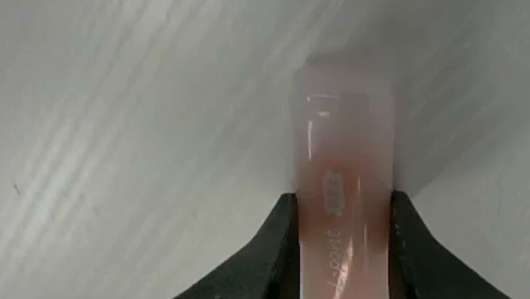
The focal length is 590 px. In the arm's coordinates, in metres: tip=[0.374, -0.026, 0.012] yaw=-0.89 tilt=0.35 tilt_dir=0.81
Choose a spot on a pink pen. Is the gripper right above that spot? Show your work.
Pink pen: pixel (342, 157)
Where the gripper would land: (344, 204)
Gap right in the picture ≈ 0.000 m
Gap up in the picture ≈ 0.016 m
Picture right, in the arm's axes = (cos(yaw), sin(yaw)) = (cos(-0.89), sin(-0.89)) = (0.629, -0.777)
Picture up, in the arm's axes = (-sin(yaw), cos(yaw)) = (0.777, 0.629)
Move = gap right × picture right + gap up × picture up = 0.000 × (0.629, -0.777) + 0.016 × (0.777, 0.629) = (0.012, 0.010) m
New position = tip + move = (0.374, -0.026) + (0.012, 0.010) = (0.386, -0.016) m
Length of the move = √(0.012² + 0.010²) = 0.016 m
Lined up (within 0.02 m)? 0.016 < 0.02, so yes
